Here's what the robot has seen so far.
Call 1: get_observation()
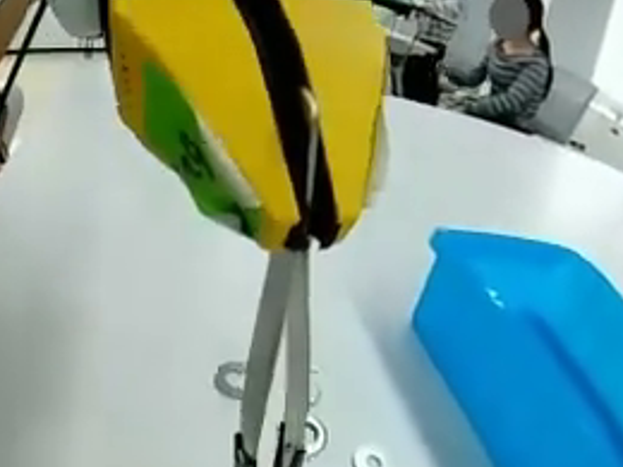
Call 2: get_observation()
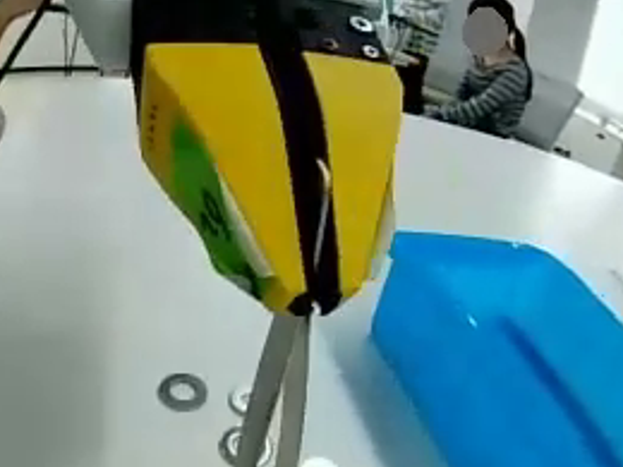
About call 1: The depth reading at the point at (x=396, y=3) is 70 inches.
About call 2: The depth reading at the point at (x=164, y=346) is 8 inches.
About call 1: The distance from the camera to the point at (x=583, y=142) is 120 inches.
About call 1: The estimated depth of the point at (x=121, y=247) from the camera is 10 inches.
